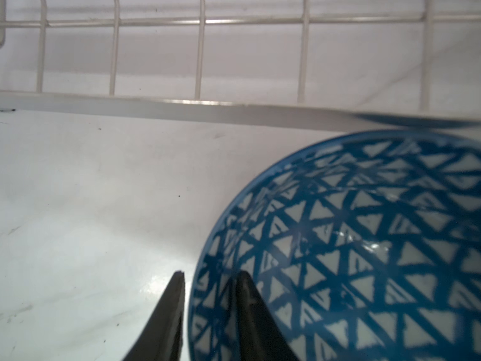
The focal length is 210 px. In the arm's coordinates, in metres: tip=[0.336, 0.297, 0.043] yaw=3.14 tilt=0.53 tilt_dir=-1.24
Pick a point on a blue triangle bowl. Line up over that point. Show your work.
Blue triangle bowl: at (372, 245)
Going straight down, the gripper lands at: (210, 285)
Offset right in the picture ≈ 0.077 m
Offset up in the picture ≈ 0.013 m
Picture right, in the arm's axes = (cos(yaw), sin(yaw)) = (cos(3.14), sin(3.14)) = (-1.000, 0.002)
Picture up, in the arm's axes = (-sin(yaw), cos(yaw)) = (-0.002, -1.000)
Move = offset right * picture right + offset up * picture up = 0.077 * (-1.000, 0.002) + 0.013 * (-0.002, -1.000) = (-0.077, -0.013) m
New position = tip + move = (0.336, 0.297) + (-0.077, -0.013) = (0.259, 0.284) m
Length of the move = sqrt((-0.077)^2 + (-0.013)^2) = 0.078 m
Lined up already (within 0.02 m)? 0.078 >= 0.02, so no
